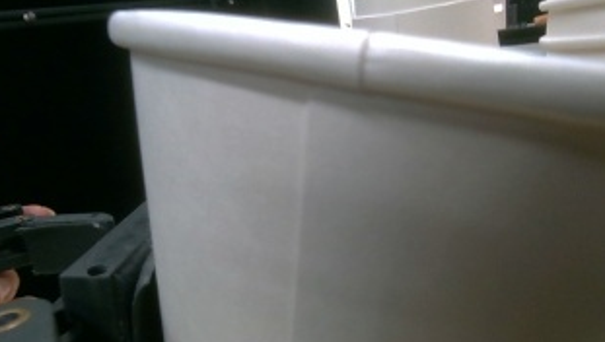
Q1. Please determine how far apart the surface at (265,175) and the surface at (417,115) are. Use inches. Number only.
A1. 0.7

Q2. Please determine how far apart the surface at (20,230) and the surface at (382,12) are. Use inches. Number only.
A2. 7.1

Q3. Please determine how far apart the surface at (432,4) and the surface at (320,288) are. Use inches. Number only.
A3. 6.1

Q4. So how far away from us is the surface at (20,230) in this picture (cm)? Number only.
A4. 18.8

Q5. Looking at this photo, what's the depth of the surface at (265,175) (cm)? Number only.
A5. 4.7

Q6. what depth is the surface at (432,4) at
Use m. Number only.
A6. 0.170

